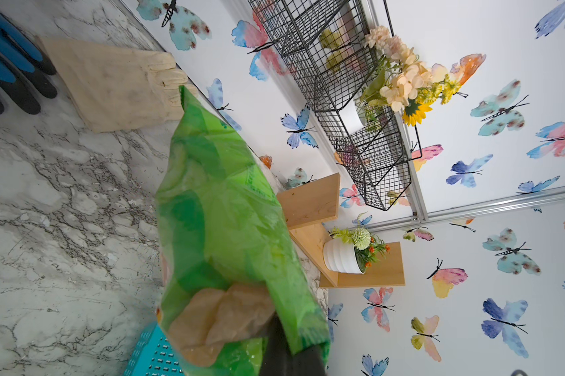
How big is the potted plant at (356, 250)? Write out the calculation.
True size ~ 21.3 cm
Edge pixels: (323, 250), (389, 250)
Size in pixels = 389 - 323 = 66 px
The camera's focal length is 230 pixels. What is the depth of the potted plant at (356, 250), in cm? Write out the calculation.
Distance = focal length * true size / size in pixels = 230 * 21.3 / 66 = 74.2 cm
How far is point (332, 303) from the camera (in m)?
0.952
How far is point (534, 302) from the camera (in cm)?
63.4
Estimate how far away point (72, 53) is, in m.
0.343
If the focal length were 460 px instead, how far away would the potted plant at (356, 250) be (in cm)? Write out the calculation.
Distance = focal length * true size / size in pixels = 460 * 21.3 / 66 = 148.5 cm
